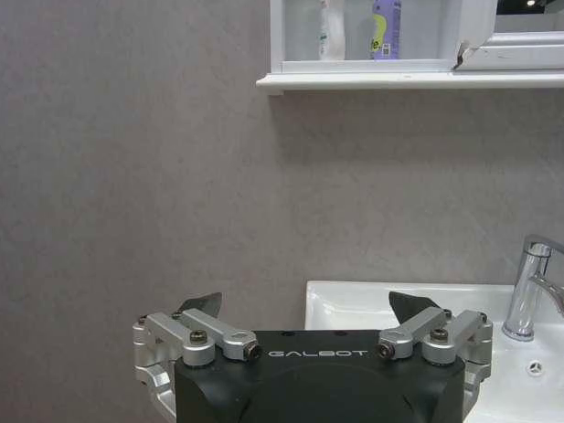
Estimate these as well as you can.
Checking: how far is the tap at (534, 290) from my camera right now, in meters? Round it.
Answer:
0.61 meters.
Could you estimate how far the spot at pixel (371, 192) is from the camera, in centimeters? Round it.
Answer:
69 centimeters.
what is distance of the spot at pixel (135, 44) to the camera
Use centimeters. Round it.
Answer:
67 centimeters.
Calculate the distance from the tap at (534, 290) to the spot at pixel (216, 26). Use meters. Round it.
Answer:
0.73 meters.
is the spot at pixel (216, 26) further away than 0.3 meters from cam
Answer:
Yes.
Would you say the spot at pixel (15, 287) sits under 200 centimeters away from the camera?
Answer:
Yes.
